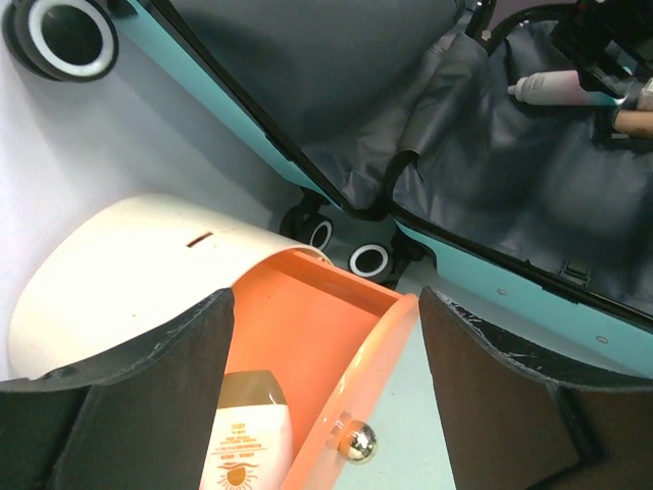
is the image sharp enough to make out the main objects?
Yes, the main objects are reasonably clear and easy to make out.
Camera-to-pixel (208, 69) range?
26.8 cm
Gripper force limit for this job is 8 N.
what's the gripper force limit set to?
8 N
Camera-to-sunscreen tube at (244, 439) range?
24.8 cm
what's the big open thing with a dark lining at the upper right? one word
Suitcase
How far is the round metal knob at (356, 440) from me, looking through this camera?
22.3 cm
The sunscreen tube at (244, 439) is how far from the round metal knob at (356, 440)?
7.4 cm
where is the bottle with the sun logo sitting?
inside the orange drawer
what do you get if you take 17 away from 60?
Taking 17 away from 60 leaves 43.
